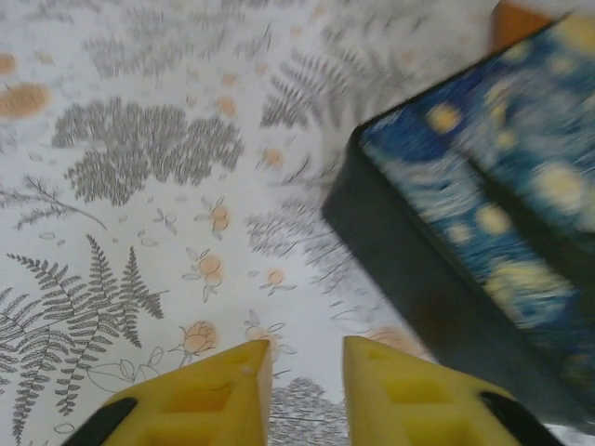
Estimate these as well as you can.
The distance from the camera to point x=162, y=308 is 22 cm.
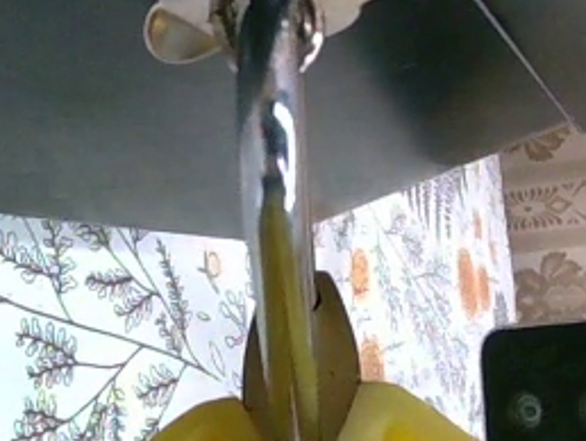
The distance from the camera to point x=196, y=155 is 13 cm.
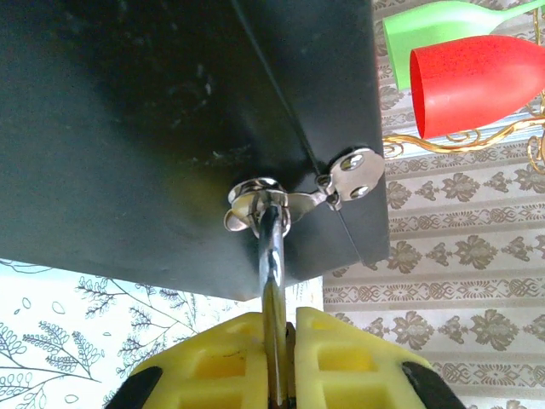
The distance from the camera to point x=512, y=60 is 26 cm.
